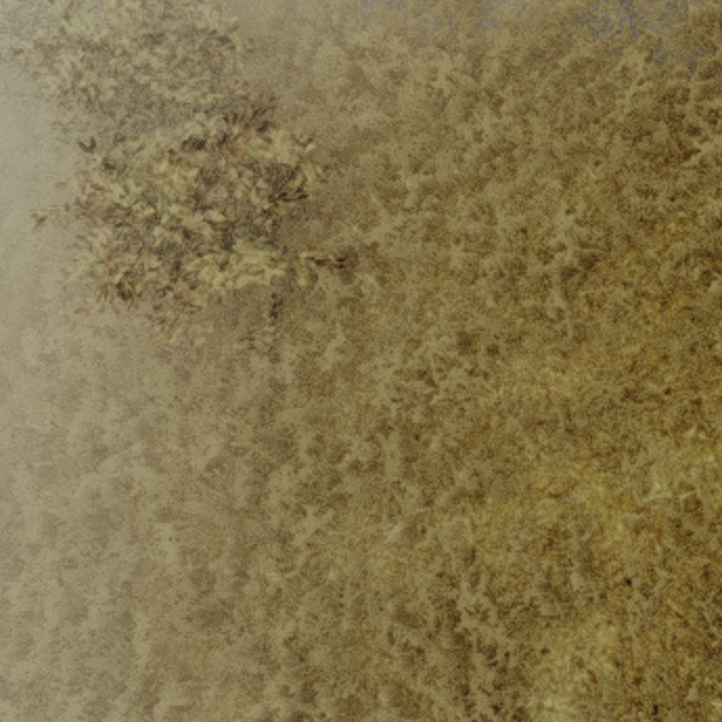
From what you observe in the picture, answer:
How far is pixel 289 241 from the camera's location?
29.6 ft

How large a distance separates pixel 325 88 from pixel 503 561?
646 centimetres

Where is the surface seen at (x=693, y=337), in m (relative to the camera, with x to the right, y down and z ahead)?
(3.03, -0.21, 5.79)

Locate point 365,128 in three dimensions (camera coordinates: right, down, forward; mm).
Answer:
(67, -3087, 8518)

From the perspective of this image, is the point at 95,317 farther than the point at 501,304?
Yes

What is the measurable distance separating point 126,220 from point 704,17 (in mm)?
6169

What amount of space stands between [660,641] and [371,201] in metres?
5.59

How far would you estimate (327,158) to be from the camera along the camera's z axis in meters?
8.48

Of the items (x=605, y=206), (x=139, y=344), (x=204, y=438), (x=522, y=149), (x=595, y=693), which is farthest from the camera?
(x=139, y=344)

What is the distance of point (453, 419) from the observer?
686cm

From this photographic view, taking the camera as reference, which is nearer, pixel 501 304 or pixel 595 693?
pixel 595 693

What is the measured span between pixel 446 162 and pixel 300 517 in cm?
420

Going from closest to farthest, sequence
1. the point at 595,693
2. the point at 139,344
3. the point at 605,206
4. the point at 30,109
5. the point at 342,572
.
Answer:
1. the point at 595,693
2. the point at 605,206
3. the point at 342,572
4. the point at 139,344
5. the point at 30,109

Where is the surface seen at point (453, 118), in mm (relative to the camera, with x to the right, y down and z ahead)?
(1111, -2926, 7601)

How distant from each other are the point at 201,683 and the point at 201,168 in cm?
542

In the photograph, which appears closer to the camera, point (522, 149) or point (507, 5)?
point (522, 149)

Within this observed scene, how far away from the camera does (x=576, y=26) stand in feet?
23.0

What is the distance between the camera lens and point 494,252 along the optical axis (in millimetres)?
6693

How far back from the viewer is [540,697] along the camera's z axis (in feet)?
20.2

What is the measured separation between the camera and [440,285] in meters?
7.56

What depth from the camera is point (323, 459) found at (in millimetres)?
7661

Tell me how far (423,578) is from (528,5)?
6493mm

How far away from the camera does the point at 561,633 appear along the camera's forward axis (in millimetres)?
6150
